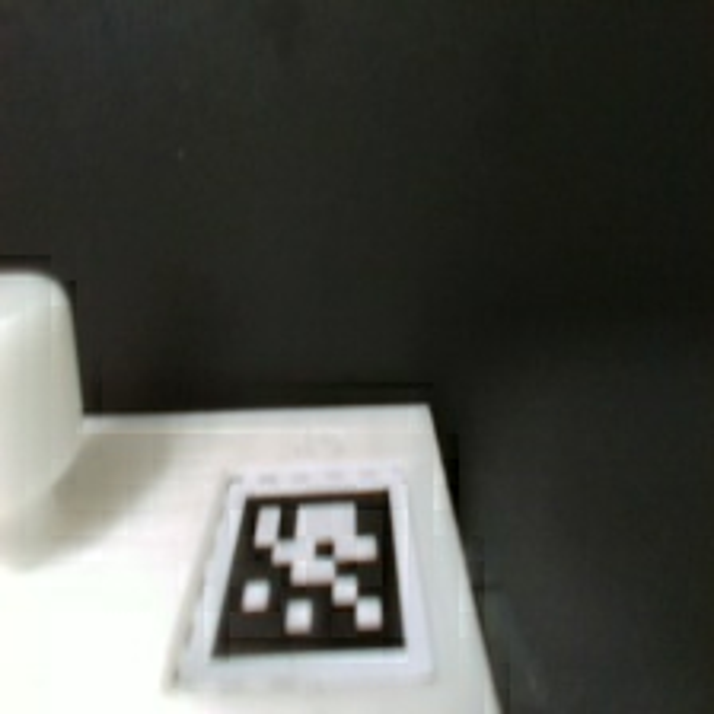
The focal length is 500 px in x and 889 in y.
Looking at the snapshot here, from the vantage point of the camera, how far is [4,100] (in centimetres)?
11.5

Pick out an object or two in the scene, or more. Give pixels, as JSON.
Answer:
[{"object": "tag", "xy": [320, 575]}]
